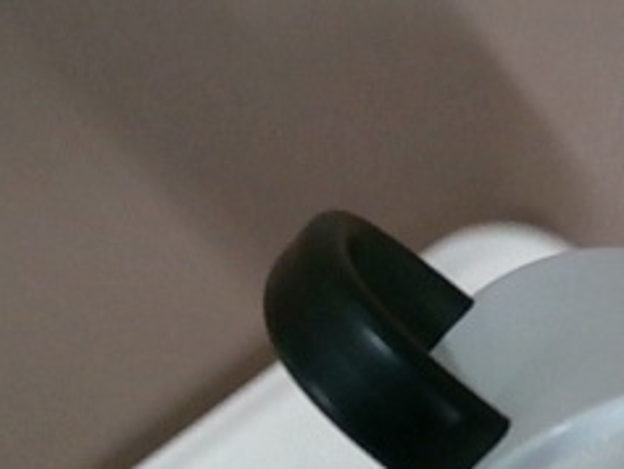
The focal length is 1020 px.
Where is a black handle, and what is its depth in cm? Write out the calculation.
Pixel: (380, 346)
Endpoints: (285, 250), (491, 447)
Apparent size = √((491 - 285)² + (447 - 250)²) = 285 px
Real size ≈ 3.8 cm
Depth = focal length × real size / apparent size = 1020 × 3.8 / 285 = 13.6 cm
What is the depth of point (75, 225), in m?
0.304
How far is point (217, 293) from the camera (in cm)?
31.0
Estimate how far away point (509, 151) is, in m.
0.300
